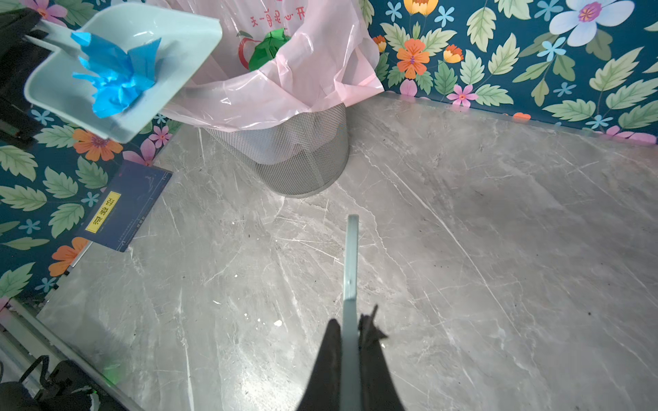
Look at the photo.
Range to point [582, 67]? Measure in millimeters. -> 394 millimeters.
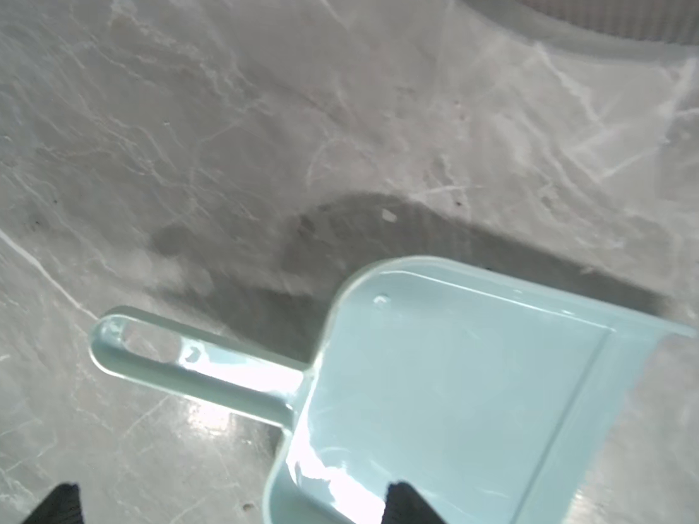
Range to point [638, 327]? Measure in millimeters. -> 182 millimeters.
